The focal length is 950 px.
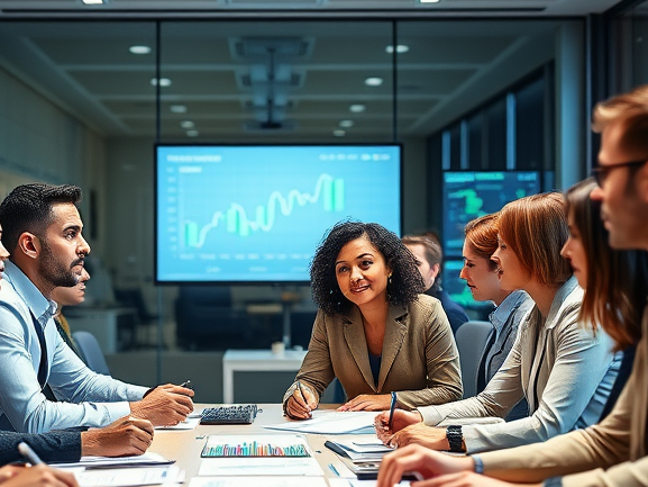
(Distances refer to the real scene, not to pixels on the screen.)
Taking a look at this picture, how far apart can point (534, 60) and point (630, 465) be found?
5.94 meters

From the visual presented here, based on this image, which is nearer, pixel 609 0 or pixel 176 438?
pixel 176 438

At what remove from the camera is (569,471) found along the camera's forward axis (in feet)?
6.28

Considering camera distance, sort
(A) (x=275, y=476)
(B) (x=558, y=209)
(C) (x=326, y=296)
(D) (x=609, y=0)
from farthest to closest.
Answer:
(D) (x=609, y=0) > (C) (x=326, y=296) > (B) (x=558, y=209) > (A) (x=275, y=476)

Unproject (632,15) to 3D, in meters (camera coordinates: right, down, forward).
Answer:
(2.07, -1.53, 6.61)

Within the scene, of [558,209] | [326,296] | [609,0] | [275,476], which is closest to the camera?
[275,476]

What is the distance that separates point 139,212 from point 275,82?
139cm

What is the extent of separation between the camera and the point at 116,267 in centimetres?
694

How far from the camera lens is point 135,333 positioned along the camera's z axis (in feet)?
22.8

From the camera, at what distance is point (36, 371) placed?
2961 mm

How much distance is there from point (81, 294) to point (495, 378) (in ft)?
4.89

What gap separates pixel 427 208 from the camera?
7.12 meters

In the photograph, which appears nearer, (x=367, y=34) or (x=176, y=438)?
(x=176, y=438)

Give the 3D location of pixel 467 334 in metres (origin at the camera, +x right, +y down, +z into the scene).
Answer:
(0.61, 0.39, 4.09)

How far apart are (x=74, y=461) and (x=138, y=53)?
507 centimetres

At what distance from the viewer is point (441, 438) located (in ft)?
7.98

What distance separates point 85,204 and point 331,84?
2.03 metres

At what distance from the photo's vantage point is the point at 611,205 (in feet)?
5.76

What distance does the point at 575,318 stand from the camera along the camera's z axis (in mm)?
2541

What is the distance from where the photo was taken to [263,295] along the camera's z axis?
6.99 meters

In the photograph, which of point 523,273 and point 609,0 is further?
point 609,0

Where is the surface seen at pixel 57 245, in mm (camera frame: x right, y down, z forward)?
(-924, 7, 3238)

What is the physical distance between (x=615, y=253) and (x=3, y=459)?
1460 millimetres
